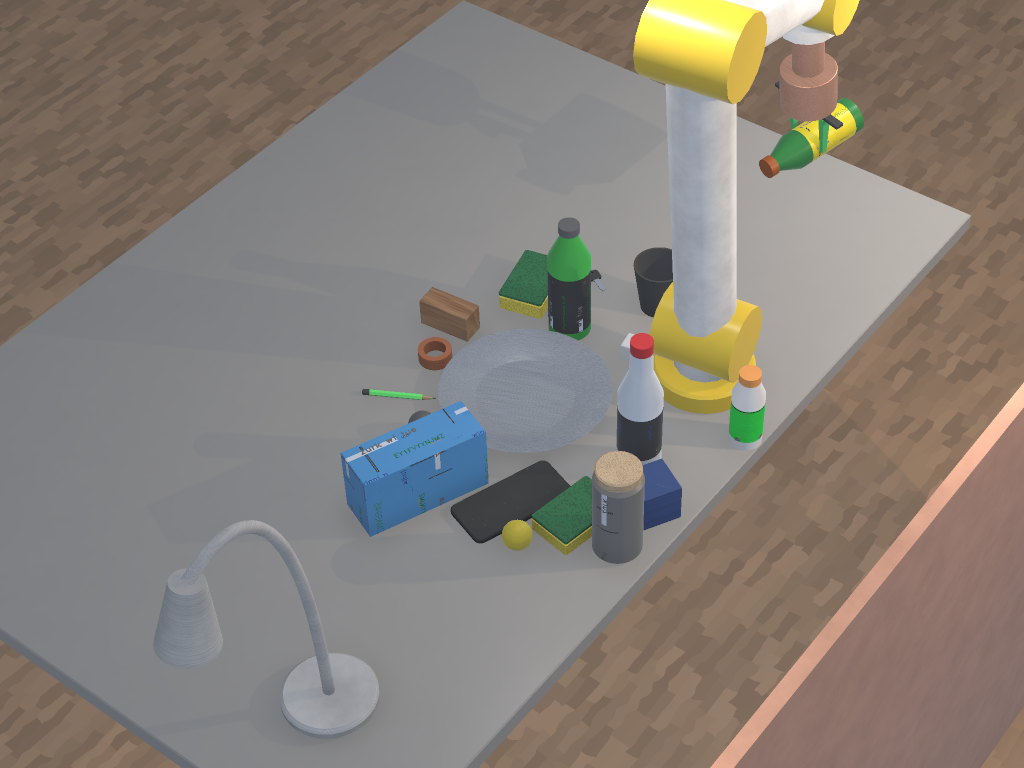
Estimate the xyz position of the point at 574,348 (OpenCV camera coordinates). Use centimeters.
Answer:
(8.8, -5.0, 276.2)

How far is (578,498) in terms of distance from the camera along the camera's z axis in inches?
100.18

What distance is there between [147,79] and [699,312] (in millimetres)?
2453

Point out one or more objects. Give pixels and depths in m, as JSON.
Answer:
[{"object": "bottle", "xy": [640, 404], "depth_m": 2.500}]

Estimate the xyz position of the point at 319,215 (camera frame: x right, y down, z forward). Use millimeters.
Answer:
(-296, -259, 3005)

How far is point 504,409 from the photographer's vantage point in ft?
8.845

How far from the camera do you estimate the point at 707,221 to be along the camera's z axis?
2.436 meters

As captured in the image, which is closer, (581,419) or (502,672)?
(502,672)

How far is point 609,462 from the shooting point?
7.942 ft

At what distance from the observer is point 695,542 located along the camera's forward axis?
11.829 ft

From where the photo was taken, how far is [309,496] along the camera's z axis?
2.598 m

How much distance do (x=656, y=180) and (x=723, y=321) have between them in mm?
506

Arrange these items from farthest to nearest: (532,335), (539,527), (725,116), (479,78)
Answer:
(479,78) → (532,335) → (539,527) → (725,116)

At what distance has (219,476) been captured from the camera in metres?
2.628

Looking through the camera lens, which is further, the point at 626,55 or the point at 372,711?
the point at 626,55

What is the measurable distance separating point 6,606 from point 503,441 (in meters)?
0.683

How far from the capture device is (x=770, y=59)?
4653 millimetres

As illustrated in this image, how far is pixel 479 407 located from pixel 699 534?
1.029 metres
